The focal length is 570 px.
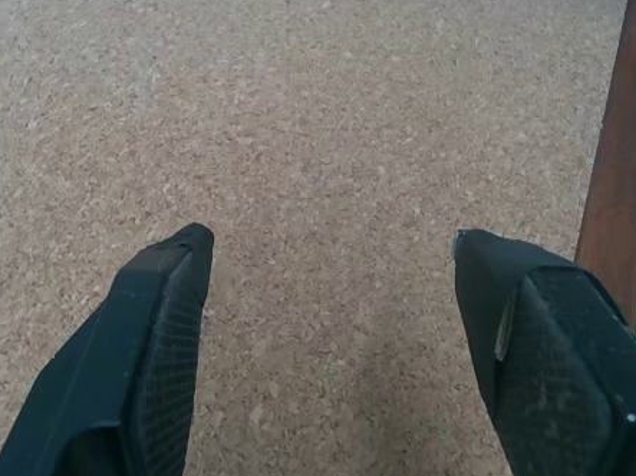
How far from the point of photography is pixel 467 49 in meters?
0.226

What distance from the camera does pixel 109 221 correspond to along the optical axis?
0.165 meters

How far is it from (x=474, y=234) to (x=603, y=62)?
159mm

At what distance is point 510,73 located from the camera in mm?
219

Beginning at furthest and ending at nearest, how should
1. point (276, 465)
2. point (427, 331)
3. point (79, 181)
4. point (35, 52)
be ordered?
point (35, 52), point (79, 181), point (427, 331), point (276, 465)

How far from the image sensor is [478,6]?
24.6 cm

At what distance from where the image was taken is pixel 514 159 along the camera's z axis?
19.2 cm

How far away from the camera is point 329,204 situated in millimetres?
175

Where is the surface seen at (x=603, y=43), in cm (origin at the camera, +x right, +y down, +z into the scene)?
(11.8, -8.1, 23.5)

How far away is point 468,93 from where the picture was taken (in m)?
0.210

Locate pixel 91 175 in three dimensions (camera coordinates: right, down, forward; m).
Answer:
(-0.072, -0.020, 0.175)

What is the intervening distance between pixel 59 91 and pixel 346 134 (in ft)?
0.345

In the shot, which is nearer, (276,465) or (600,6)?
(276,465)

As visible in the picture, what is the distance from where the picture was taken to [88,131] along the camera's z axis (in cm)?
18.6

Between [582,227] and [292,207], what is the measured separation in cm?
8.8

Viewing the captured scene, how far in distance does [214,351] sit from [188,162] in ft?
0.219

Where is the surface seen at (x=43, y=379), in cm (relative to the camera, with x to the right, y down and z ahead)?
(-3.2, 1.7, 6.5)

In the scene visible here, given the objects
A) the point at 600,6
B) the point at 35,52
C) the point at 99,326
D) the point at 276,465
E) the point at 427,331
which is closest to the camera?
the point at 99,326

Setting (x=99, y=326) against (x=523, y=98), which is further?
(x=523, y=98)

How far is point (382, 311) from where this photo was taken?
0.506 feet

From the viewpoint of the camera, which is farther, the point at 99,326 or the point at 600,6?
the point at 600,6

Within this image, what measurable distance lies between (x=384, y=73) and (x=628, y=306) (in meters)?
0.114

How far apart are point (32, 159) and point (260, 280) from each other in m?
0.088
